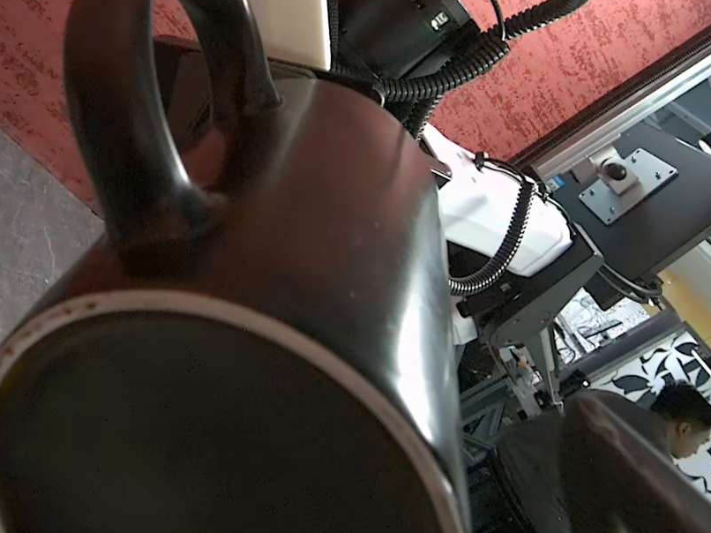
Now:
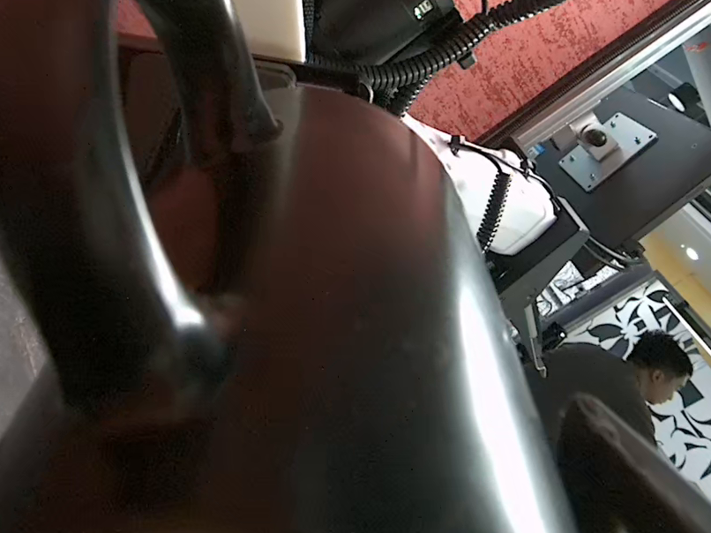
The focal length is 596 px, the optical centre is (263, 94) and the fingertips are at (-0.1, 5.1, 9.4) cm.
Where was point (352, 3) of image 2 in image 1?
[374, 18]
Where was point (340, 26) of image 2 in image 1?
[363, 40]
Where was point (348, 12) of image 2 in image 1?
[369, 27]
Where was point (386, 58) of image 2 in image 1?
[405, 71]
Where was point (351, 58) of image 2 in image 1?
[373, 70]
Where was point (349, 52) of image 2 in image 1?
[372, 65]
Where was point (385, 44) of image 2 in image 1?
[405, 57]
